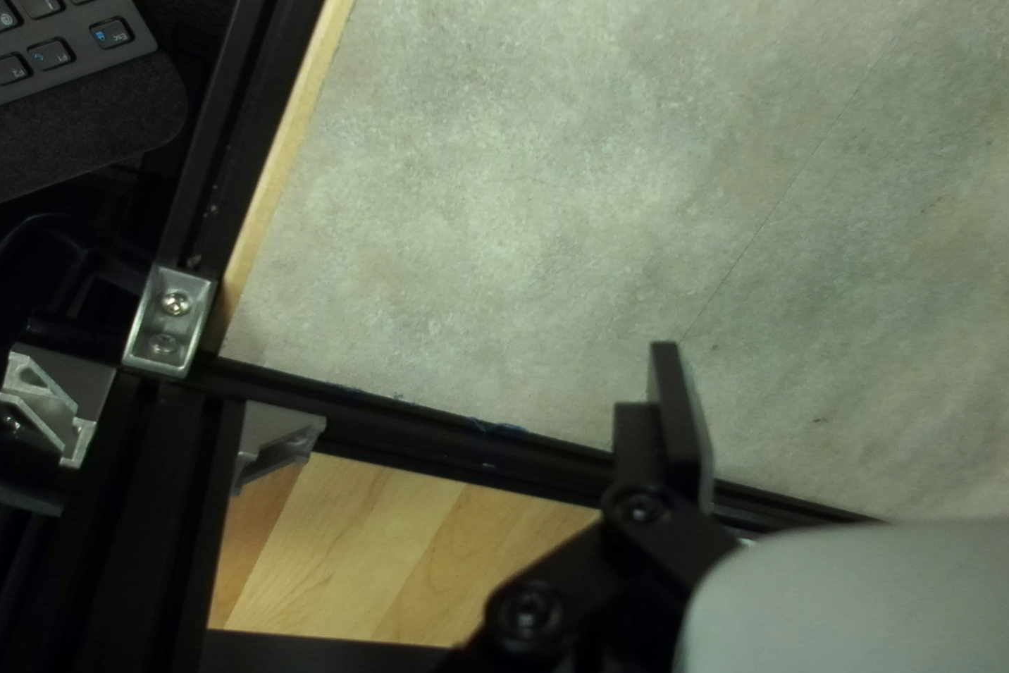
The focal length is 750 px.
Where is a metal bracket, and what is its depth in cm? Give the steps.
Pixel: (177, 292)
Edges: (153, 371), (185, 273)
Apparent size = √((185 - 153)² + (371 - 273)²) = 103 px
Real size ≈ 3.4 cm
Depth = focal length · real size / apparent size = 750 · 3.4 / 103 = 24.8 cm
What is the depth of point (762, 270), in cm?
31.6
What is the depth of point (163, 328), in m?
0.25
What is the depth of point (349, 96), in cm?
23.1
